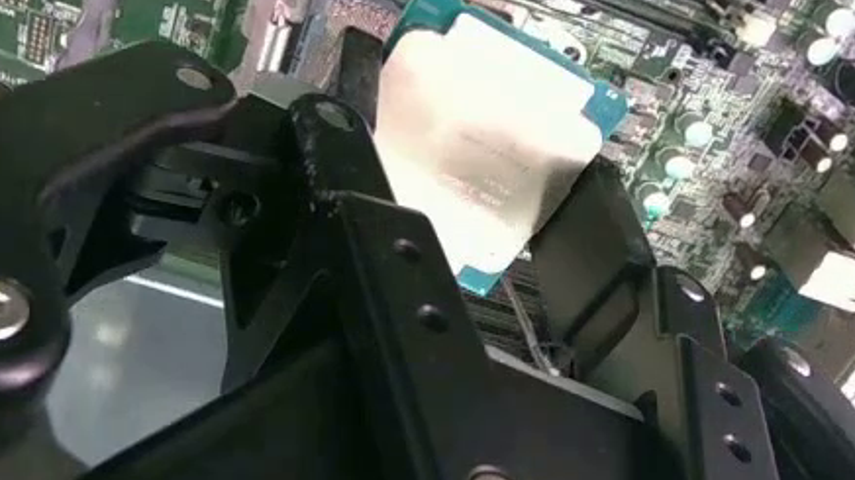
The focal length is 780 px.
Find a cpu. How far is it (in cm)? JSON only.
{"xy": [485, 142], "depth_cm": 14.3}
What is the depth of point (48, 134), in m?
0.08
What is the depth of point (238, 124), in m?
0.11
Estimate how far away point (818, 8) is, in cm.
22.4
